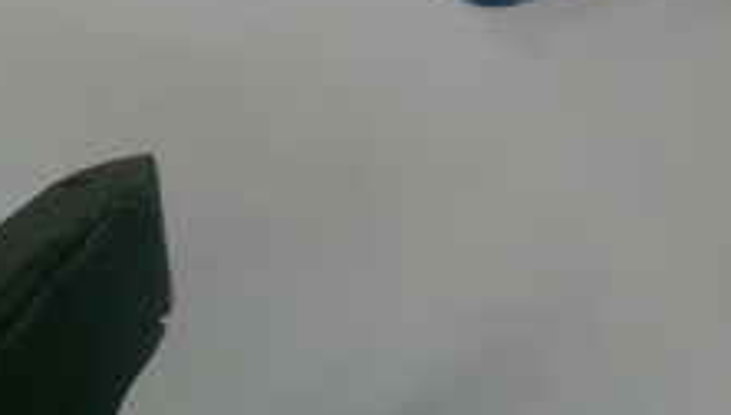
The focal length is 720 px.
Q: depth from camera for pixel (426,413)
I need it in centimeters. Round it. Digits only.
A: 16
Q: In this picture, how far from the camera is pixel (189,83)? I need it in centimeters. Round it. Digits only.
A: 23
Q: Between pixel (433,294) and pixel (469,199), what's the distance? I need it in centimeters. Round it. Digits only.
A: 3
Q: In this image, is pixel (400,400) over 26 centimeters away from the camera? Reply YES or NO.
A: NO
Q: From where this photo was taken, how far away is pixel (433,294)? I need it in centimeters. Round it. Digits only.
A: 18
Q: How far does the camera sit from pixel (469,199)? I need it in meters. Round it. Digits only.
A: 0.20
